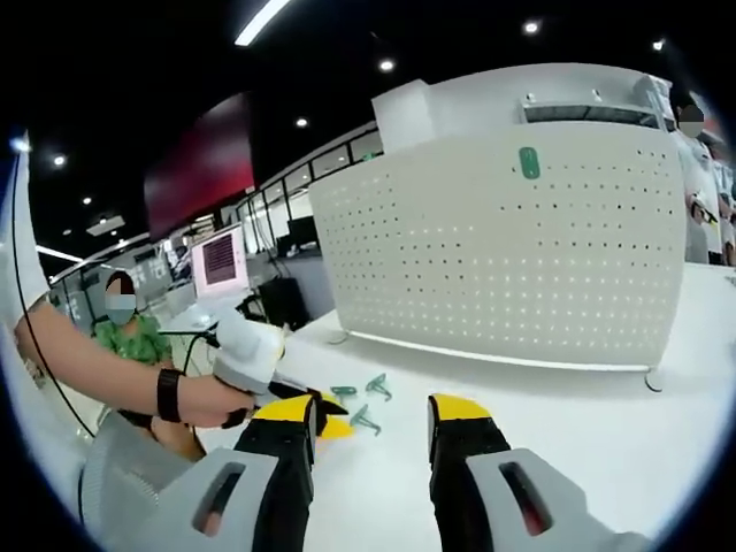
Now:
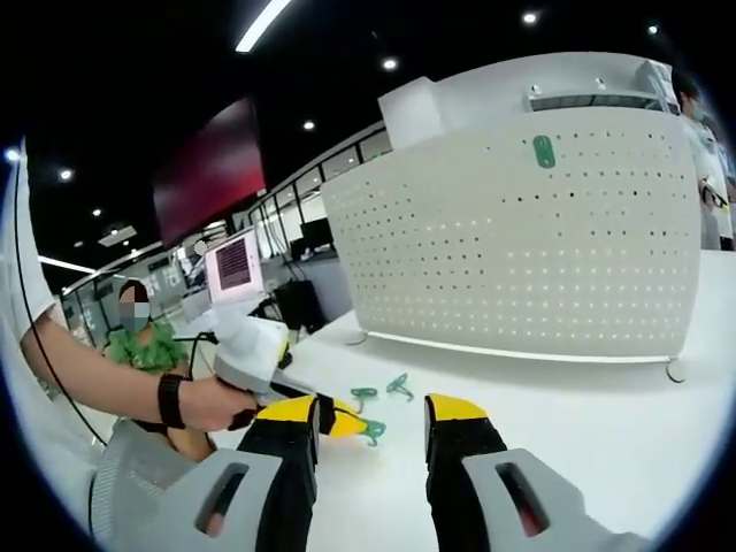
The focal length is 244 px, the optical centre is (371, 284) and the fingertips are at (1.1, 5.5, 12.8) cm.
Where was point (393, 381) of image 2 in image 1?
[372, 380]
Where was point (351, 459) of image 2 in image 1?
[337, 456]
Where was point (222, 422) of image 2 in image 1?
[217, 420]
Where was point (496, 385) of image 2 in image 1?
[475, 388]
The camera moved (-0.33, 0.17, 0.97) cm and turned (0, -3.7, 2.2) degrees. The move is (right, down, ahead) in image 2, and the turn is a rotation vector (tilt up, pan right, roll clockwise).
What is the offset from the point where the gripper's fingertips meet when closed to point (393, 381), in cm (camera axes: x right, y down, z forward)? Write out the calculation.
In image 1: (372, 380)
Lens distortion: small
Without the rotation = (372, 380) rotated by (0, 3.7, -2.2) degrees = (391, 380)
Parallax in x = 391 - 393 = -2 px, too small to triangulate
Depth by eye ≈ 36.9 cm
Right of the camera ≈ 3.5 cm
Down from the camera ≈ 15.6 cm
Offset = (right, down, depth) - fingertips = (3.5, 15.6, 36.9) - (1.1, 5.5, 12.8) = (2.4, 10.1, 24.1) cm
If I closed now, would that point be between the fingertips? no
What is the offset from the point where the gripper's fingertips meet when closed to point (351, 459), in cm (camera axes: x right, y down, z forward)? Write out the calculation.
In image 1: (337, 456)
Lens distortion: too large to triangulate
Depth by eye ≈ 25.1 cm
Right of the camera ≈ -2.6 cm
Down from the camera ≈ 22.3 cm
Offset = (right, down, depth) - fingertips = (-2.6, 22.3, 25.1) - (1.1, 5.5, 12.8) = (-3.7, 16.8, 12.3) cm
If I closed now, would that point be between the fingertips? no
